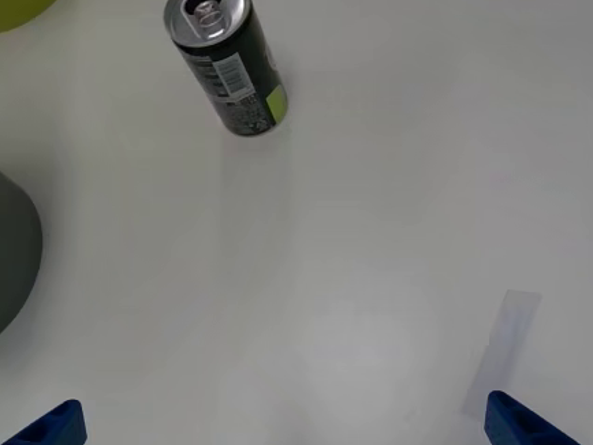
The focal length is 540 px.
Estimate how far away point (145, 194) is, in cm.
40.2
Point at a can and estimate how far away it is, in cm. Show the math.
Pixel: (217, 29)
Edge pixels: (194, 72), (264, 37)
Apparent size = √((264 - 194)² + (72 - 37)²) = 78 px
Real size ≈ 4.7 cm
Depth = focal length · real size / apparent size = 540 · 4.7 / 78 = 32.5 cm
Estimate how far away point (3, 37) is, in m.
0.484
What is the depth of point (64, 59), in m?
0.460
